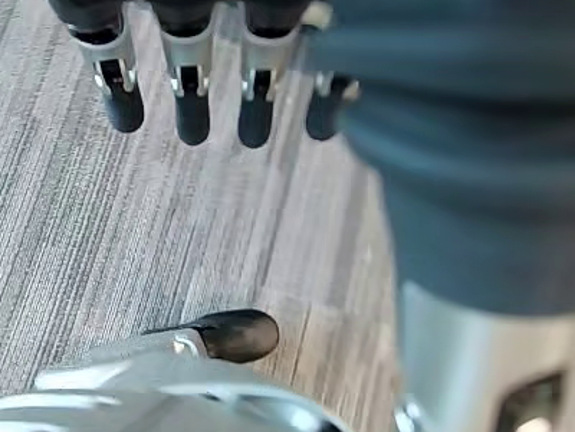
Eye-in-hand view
- The spot at 191,248 is how far from the camera? Round it.
- 0.59 m
- Along the viewing direction, how far away is the spot at 201,48? Round it.
- 0.16 m
- Of the spot at 548,13 and the spot at 321,277, which one is farther from the camera?
- the spot at 321,277
